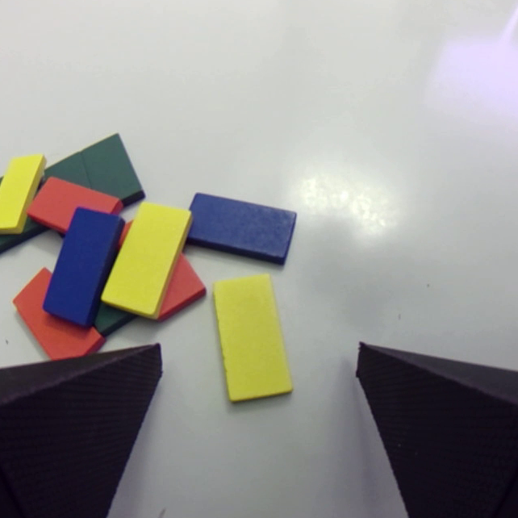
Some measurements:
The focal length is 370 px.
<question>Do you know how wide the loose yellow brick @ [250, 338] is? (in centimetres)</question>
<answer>roughly 2.1 cm</answer>
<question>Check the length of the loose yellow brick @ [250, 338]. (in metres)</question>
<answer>roughly 0.042 m</answer>
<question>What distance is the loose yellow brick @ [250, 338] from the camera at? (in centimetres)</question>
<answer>roughly 12.0 cm</answer>
